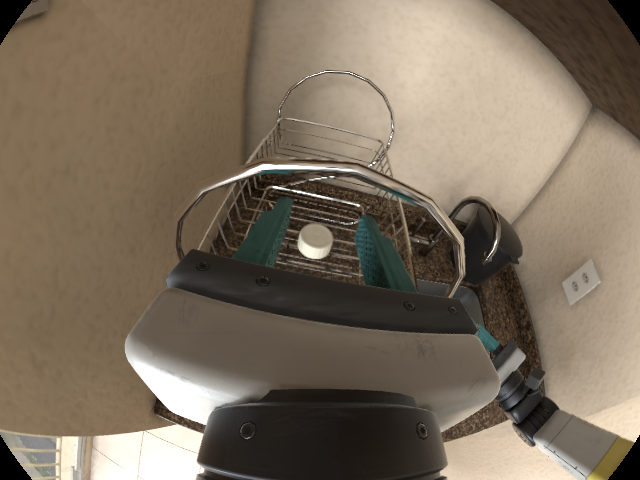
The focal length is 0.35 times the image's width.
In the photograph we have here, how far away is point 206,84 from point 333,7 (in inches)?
11.29

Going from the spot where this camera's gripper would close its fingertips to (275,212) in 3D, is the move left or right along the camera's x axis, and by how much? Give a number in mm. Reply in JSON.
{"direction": "left", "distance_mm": 33}

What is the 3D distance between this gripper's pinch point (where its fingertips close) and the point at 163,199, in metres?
0.230

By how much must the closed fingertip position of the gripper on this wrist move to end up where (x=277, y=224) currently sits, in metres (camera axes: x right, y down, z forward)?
(-0.029, 0.008, -0.055)

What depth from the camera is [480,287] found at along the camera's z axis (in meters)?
0.552

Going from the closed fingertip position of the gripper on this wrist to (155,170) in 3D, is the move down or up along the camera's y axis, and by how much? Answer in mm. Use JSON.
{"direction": "up", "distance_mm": 69}

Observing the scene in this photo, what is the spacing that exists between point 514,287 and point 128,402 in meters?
0.971

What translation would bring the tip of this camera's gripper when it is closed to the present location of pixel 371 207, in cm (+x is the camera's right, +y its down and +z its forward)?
(14.2, -7.5, 43.9)

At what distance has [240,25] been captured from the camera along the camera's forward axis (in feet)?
0.846

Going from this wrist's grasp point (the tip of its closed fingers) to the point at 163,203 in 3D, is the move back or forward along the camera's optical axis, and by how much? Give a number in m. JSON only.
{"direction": "forward", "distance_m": 0.070}

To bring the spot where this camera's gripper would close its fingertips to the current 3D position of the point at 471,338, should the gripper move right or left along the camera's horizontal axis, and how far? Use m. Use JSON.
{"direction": "right", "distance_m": 0.049}

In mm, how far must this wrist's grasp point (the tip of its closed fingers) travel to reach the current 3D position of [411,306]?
123

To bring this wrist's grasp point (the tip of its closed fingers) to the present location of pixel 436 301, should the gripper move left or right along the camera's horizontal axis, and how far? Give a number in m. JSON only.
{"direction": "right", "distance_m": 0.042}

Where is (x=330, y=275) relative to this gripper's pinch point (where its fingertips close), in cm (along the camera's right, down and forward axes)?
(1.9, 9.3, 29.7)

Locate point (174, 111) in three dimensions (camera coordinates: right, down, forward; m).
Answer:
(-0.186, -0.165, 0.214)

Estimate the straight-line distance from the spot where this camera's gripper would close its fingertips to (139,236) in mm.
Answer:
226

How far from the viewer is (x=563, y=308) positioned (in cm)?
33.4

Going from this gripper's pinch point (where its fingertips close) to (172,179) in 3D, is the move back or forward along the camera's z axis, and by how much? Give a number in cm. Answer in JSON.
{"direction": "forward", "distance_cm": 7.8}

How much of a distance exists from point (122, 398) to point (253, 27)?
0.671m

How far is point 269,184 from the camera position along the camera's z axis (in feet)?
1.963
